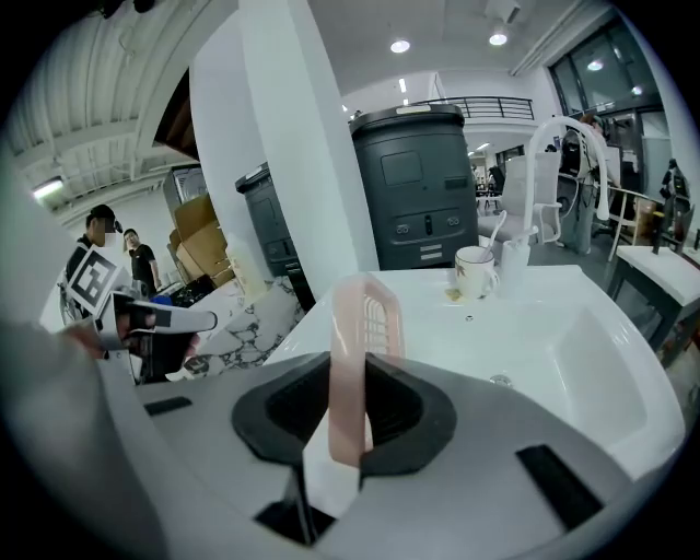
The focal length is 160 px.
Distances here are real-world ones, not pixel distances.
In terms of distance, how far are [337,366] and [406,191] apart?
2.278 ft

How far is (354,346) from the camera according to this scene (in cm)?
9.9

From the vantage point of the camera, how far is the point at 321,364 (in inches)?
3.52

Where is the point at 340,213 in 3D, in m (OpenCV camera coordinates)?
(-0.023, -0.167, 0.433)

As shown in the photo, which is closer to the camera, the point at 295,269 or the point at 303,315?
the point at 303,315

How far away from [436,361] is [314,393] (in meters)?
0.229

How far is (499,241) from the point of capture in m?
0.776

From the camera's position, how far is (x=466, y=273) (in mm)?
287

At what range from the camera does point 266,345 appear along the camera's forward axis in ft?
1.674

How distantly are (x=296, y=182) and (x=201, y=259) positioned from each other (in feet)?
3.644

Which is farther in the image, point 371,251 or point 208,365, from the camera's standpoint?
point 371,251

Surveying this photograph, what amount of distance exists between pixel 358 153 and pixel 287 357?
0.728 m

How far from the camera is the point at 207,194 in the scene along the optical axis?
2.936ft

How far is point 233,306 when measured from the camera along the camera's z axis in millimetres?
638

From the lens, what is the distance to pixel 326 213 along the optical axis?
44.6cm

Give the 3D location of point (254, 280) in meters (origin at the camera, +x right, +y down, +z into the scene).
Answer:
(-0.368, 0.022, 0.587)

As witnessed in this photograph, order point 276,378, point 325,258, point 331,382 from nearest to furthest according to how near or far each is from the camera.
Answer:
point 276,378
point 331,382
point 325,258
